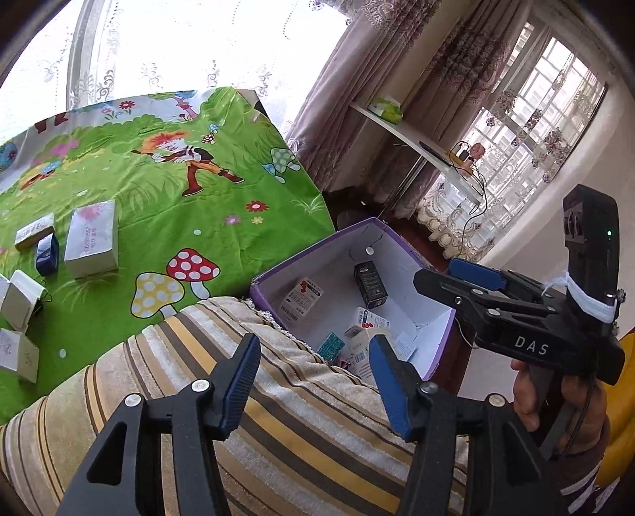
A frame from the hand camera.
closest to cam between the green cartoon cloth near (179, 206) and point (288, 436)?
point (288, 436)
Tell which is farther away: the purple box near (314, 250) or the striped cushion near (278, 417).
purple box
Quick one: depth of point (158, 393)? Use centimetres.
11.1
